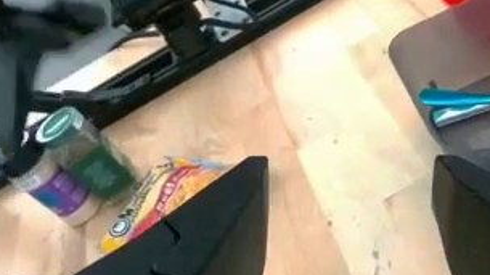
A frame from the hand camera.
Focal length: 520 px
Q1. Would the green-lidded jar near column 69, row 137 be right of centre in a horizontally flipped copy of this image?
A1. yes

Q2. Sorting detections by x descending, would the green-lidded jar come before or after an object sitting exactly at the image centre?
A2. after

